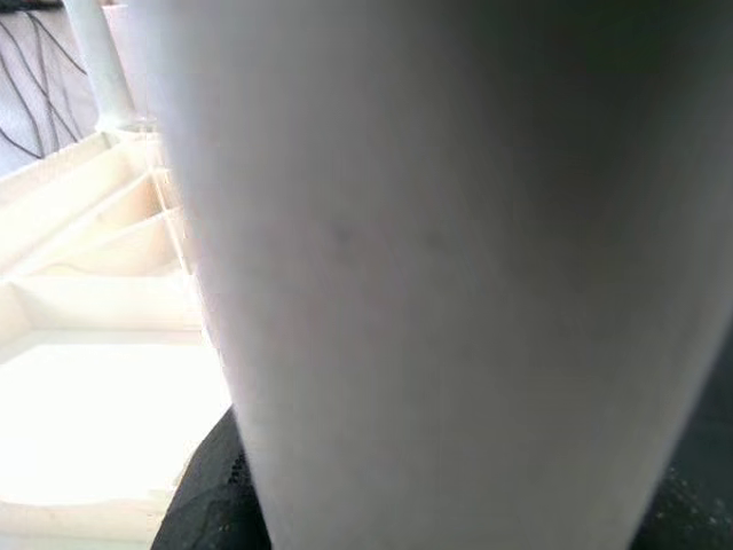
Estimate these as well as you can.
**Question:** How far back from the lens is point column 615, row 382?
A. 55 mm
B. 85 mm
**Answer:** A. 55 mm

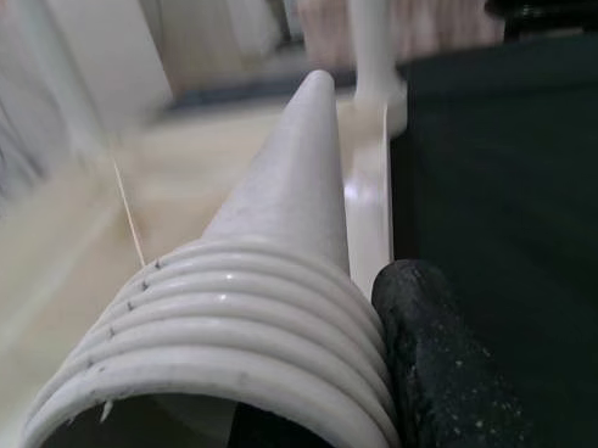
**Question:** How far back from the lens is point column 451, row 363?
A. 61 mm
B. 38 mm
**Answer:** A. 61 mm

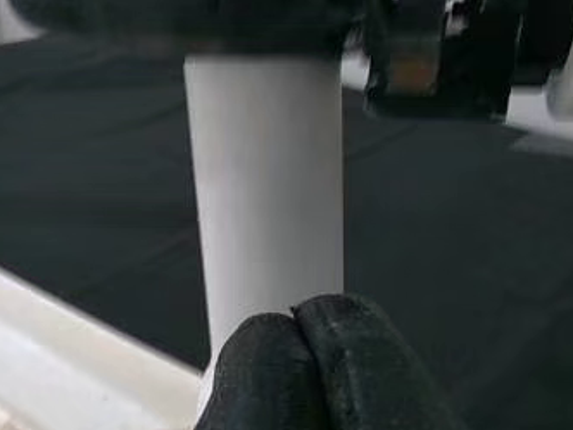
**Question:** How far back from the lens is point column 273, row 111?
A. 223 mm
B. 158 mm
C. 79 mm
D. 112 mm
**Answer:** B. 158 mm

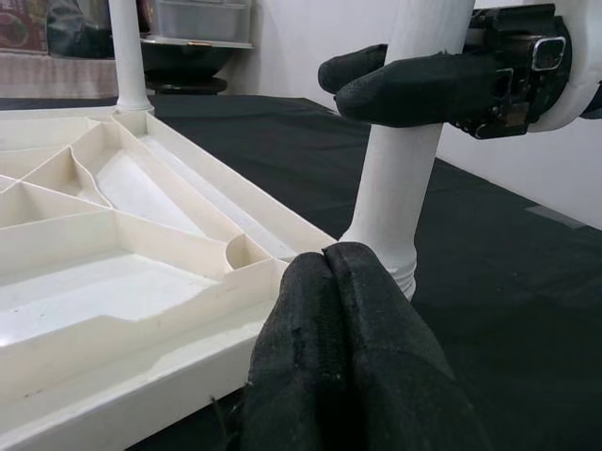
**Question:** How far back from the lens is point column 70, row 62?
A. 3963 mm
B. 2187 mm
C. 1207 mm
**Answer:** C. 1207 mm

